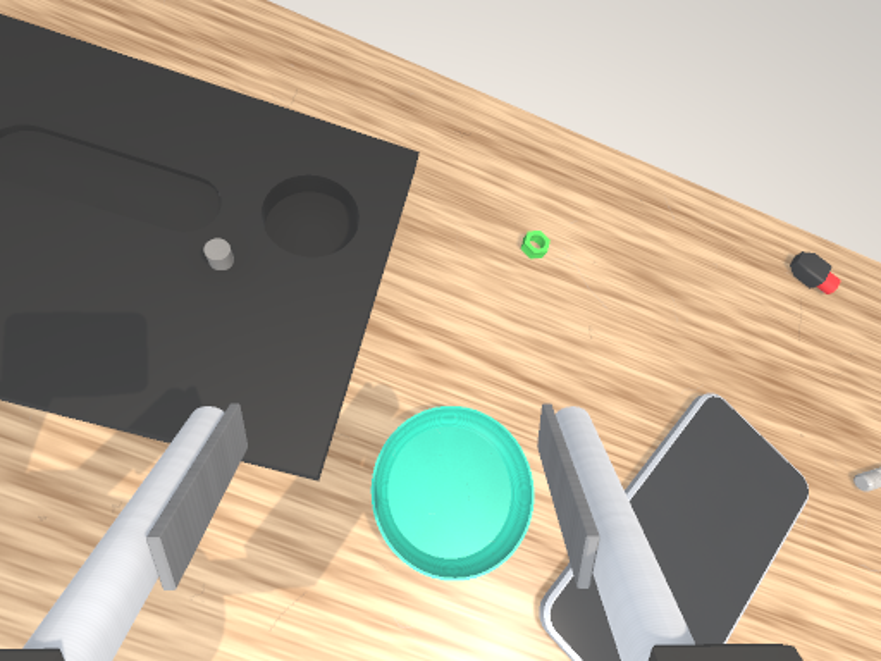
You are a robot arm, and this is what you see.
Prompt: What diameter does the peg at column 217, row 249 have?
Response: 0.010 m

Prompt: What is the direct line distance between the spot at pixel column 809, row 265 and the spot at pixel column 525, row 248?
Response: 0.171 m

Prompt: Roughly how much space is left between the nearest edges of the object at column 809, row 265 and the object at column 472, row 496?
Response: 0.209 m

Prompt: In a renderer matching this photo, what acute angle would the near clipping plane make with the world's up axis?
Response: 66°

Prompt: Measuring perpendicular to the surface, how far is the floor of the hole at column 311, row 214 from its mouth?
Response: 0.013 m

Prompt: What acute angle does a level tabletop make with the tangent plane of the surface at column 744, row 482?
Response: 0°

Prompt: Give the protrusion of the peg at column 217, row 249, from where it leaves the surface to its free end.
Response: 0.009 m

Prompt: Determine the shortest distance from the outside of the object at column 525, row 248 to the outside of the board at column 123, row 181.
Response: 0.065 m

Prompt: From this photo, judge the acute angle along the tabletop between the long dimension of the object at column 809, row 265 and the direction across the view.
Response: 38°

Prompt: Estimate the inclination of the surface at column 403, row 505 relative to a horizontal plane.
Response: 0°

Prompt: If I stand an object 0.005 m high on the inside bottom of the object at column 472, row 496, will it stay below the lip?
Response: Yes

